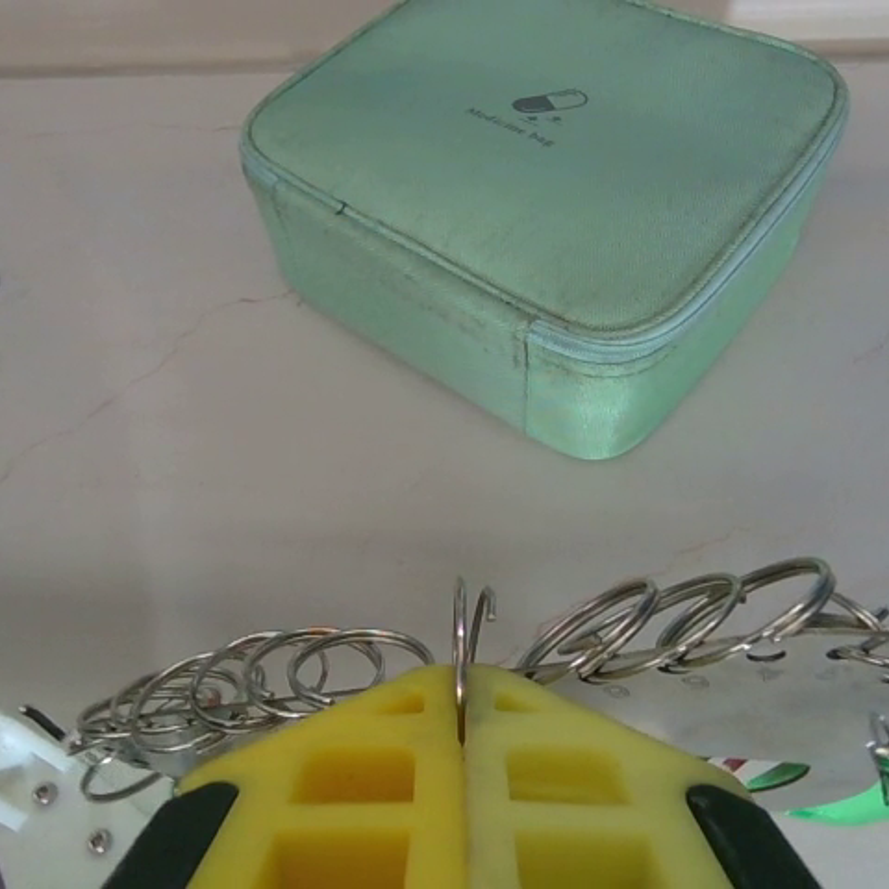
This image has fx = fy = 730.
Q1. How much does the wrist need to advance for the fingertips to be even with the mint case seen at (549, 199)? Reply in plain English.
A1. The along-axis distance from the fingertips to the mint case seen at (549, 199) works out to 27cm.

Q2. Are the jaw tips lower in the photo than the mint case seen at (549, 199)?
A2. Yes.

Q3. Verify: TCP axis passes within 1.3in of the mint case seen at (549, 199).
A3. No

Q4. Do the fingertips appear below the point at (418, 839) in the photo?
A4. No.

